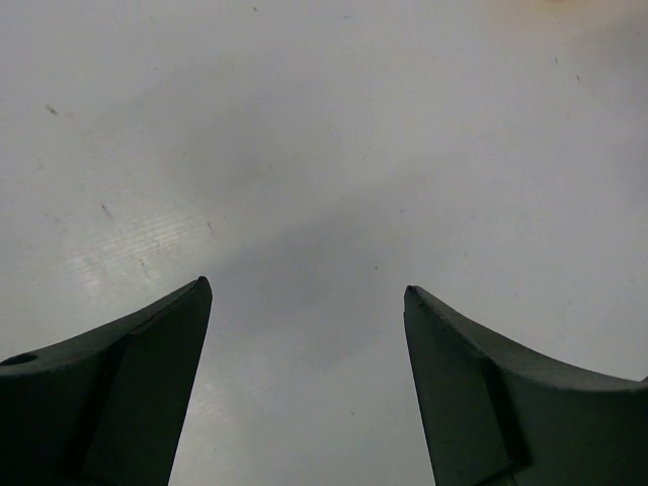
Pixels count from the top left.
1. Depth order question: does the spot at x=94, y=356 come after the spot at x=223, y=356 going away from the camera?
no
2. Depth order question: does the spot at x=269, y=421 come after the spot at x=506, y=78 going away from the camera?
no
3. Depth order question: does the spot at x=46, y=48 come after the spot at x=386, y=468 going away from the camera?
no
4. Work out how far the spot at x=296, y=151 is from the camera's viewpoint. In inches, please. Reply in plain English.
Looking through the camera, the spot at x=296, y=151 is about 14.8 inches away.
